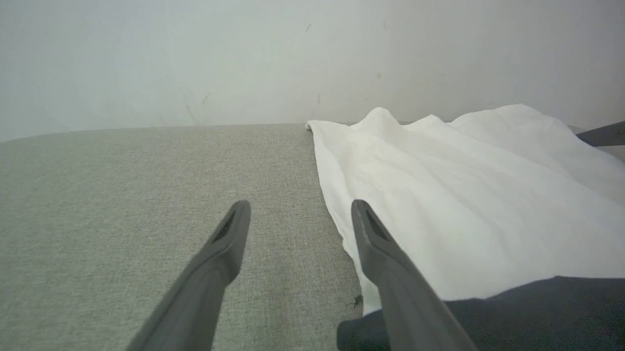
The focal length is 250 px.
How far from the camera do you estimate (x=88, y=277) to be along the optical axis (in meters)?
0.14

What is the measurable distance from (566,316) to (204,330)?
16.8 cm

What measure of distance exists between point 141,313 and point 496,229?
23.9cm

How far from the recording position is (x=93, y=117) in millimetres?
474

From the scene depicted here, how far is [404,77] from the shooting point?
0.53 metres

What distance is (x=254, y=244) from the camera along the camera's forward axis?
0.554ft

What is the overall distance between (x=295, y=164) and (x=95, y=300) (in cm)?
17.8

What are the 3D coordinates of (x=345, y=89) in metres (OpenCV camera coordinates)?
(0.069, -0.184, 0.528)

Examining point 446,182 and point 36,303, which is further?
point 446,182

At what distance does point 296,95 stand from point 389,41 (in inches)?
8.35

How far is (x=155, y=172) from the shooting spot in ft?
0.78

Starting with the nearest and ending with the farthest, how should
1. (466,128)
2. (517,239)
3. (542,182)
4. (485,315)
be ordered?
(485,315) < (517,239) < (542,182) < (466,128)

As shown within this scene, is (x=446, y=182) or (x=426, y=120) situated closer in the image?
(x=446, y=182)

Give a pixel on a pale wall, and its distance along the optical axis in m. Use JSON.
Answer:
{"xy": [190, 57], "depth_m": 0.442}

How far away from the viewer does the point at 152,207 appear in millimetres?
196

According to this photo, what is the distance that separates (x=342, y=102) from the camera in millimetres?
544

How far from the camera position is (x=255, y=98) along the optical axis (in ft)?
1.67

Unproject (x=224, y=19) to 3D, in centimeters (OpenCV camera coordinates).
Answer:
(-15.2, -26.8, 41.6)
